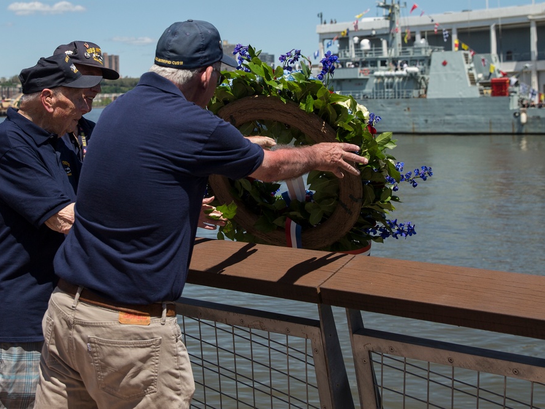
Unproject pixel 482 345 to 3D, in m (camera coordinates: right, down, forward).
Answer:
(2.17, 1.46, 7.35)

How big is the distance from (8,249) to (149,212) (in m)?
0.79

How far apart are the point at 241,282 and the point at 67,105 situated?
3.12 feet

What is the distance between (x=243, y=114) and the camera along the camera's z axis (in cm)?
326

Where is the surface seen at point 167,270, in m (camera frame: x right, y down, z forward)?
(-0.32, 0.20, 2.15)

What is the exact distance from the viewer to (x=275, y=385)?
5.41 metres

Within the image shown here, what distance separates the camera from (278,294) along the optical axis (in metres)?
2.46

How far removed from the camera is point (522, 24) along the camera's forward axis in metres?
53.1

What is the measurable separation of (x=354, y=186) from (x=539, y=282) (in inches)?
38.3

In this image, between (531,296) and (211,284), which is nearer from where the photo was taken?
(531,296)

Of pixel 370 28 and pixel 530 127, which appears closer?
pixel 530 127

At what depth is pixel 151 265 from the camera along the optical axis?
2.12 meters

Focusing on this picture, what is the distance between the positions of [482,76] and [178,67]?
46.2m

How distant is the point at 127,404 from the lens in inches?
87.4

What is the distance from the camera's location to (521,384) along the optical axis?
4322 mm

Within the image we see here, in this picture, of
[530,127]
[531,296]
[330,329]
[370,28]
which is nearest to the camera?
[531,296]

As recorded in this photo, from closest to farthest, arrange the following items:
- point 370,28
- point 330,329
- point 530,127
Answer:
point 330,329
point 530,127
point 370,28

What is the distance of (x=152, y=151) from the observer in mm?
2075

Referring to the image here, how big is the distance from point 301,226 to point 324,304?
2.94ft

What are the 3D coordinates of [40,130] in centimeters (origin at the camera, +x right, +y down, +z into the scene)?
(-86, -27, 263)

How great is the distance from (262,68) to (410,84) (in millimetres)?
41492

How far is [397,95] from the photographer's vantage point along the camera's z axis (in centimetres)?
4312

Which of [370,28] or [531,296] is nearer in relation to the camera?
[531,296]
